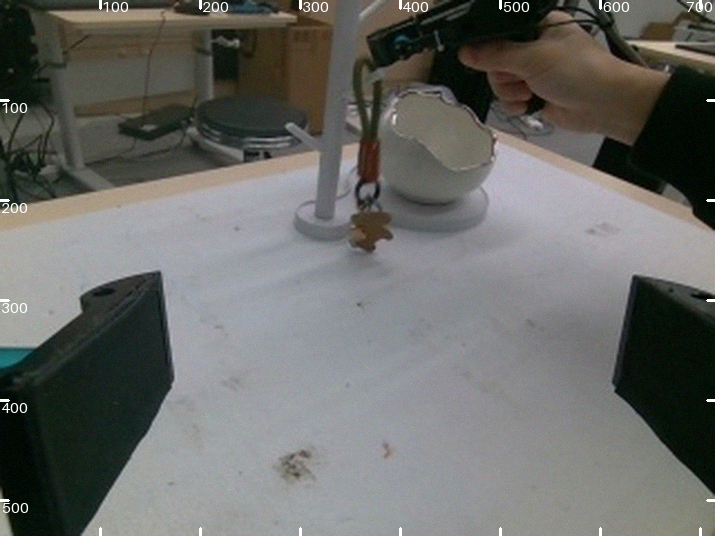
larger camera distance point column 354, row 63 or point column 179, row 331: point column 354, row 63
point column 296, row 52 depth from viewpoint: 228.4 cm
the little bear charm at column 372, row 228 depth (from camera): 45.5 cm
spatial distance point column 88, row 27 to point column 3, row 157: 55.9 cm
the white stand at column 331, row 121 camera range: 43.7 cm
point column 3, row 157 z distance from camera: 147.8 cm
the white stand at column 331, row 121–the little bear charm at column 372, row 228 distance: 10.4 cm
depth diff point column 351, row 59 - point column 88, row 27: -81.1 cm
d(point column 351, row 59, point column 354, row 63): 0.5 cm
